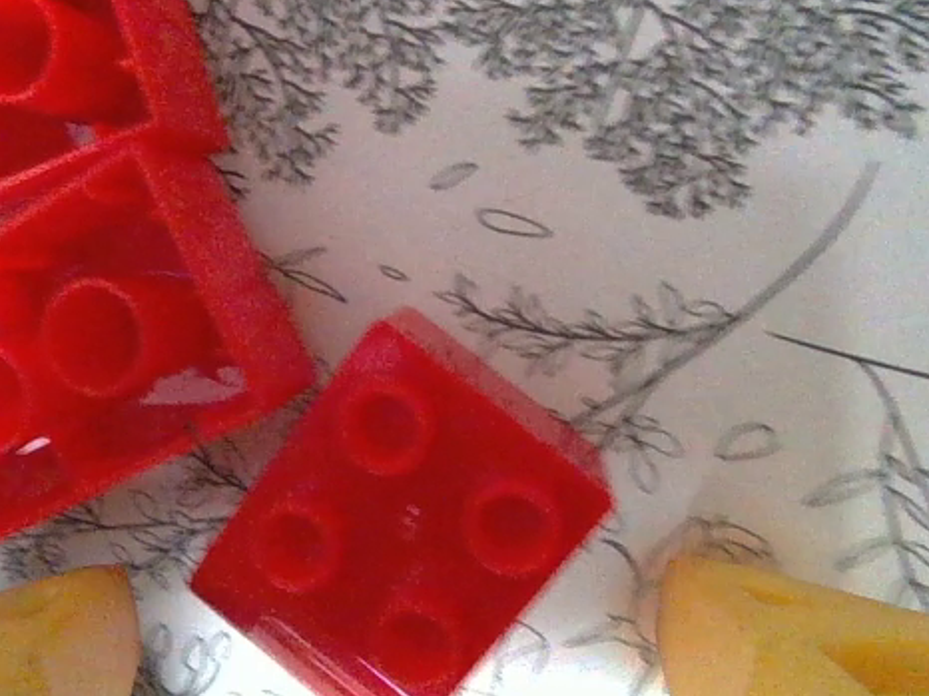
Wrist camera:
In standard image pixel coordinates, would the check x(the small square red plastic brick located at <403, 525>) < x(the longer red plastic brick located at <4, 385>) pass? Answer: No.
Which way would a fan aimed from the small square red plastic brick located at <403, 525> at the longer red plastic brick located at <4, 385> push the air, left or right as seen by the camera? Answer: Left.
